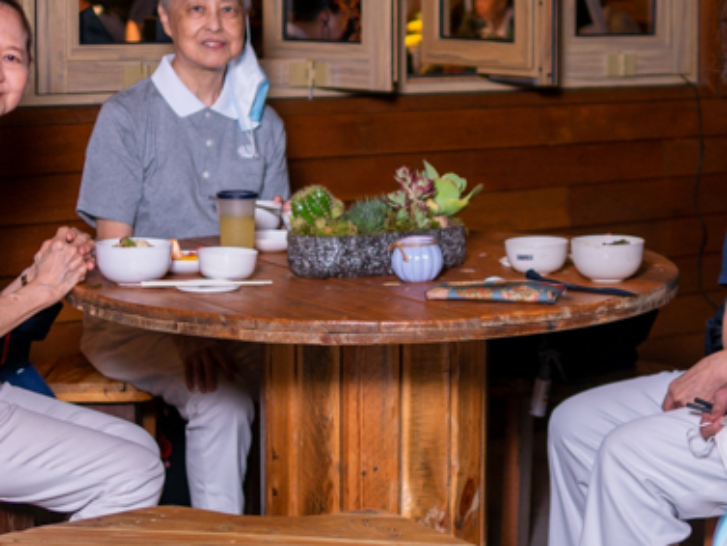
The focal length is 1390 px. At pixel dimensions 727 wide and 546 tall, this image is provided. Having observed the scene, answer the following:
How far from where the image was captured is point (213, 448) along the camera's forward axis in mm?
3055

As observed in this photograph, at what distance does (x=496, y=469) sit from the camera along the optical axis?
3866mm

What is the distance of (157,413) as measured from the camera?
3.35m

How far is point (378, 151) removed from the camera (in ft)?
13.5

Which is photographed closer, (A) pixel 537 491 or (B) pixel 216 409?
(B) pixel 216 409

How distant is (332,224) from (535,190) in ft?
6.93

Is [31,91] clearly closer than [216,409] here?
No

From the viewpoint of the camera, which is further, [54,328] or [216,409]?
[54,328]

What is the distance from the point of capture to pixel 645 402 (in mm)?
2604

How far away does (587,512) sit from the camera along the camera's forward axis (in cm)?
237

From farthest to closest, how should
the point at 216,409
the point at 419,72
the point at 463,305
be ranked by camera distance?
the point at 419,72 → the point at 216,409 → the point at 463,305

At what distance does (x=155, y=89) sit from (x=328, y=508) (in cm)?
116

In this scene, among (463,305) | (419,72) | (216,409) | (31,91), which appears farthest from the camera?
(419,72)

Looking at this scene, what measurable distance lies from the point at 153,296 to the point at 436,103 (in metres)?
2.08

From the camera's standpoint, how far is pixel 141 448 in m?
2.48

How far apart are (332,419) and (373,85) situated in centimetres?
161

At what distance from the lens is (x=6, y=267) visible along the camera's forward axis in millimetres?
3610

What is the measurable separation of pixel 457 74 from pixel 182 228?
147 cm

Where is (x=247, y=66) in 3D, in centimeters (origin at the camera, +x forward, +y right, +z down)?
(326, -27, -49)

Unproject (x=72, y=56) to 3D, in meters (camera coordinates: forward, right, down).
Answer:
(3.68, -0.77, -0.57)

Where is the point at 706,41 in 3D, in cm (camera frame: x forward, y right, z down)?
(473, 118, -79)

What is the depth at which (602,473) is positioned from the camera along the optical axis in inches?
92.7

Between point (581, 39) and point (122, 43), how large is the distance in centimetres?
158
